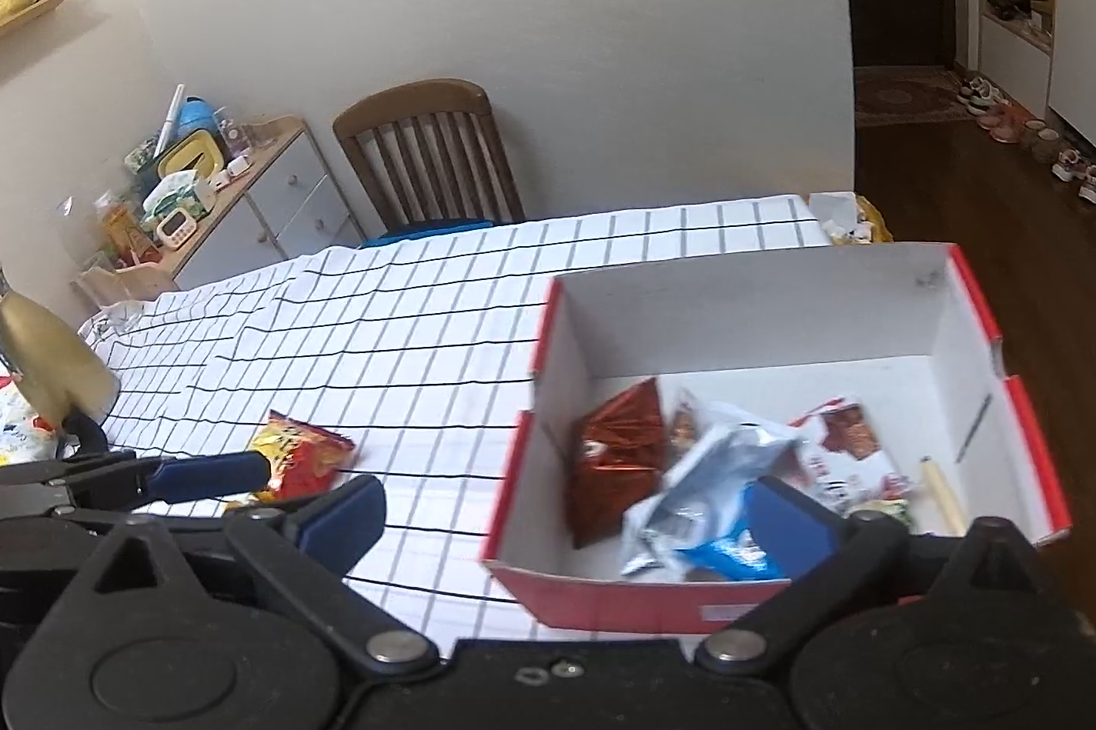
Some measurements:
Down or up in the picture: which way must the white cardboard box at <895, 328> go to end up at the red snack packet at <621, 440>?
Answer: down
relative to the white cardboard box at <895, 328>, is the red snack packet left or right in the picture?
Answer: left
